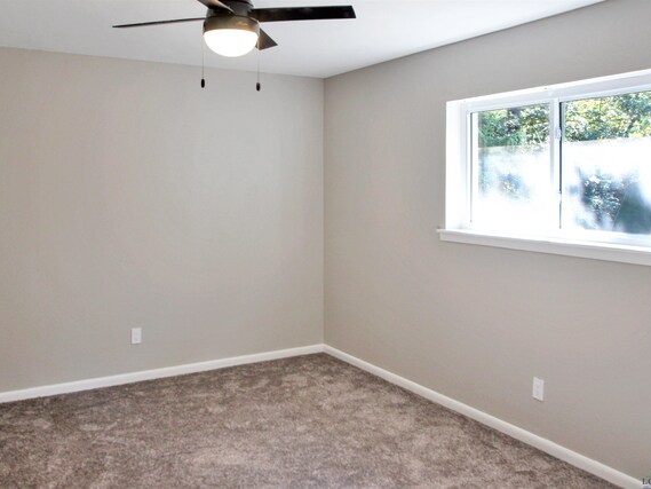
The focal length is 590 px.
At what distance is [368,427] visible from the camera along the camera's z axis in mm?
3417

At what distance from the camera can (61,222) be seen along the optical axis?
154 inches

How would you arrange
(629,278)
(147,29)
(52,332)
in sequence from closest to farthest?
1. (629,278)
2. (147,29)
3. (52,332)

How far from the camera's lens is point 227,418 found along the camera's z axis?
3.55m

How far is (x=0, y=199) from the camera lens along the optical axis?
12.2 feet

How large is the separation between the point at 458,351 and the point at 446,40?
1881 millimetres

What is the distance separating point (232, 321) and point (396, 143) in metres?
1.85

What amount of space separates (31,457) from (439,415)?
2.28 metres

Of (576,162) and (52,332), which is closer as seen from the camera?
(576,162)

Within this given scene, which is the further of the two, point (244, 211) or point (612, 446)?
point (244, 211)

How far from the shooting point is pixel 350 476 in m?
2.84

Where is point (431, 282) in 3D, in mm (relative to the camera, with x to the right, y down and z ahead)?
(698, 248, 3850)

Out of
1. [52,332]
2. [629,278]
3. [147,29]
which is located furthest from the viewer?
[52,332]

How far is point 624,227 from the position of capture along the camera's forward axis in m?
2.85

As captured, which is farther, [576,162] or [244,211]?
[244,211]

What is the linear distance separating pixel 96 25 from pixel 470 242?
2.43m

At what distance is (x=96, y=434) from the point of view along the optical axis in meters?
3.31

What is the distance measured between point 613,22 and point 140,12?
88.6 inches

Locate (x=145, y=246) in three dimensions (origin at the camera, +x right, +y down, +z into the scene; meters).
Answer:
(-1.29, 0.02, 4.22)

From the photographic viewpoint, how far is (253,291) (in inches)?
184

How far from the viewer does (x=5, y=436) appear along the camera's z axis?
129 inches

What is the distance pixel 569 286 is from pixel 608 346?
1.12 ft

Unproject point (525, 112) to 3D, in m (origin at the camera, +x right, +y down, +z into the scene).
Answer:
(1.13, -0.75, 3.33)
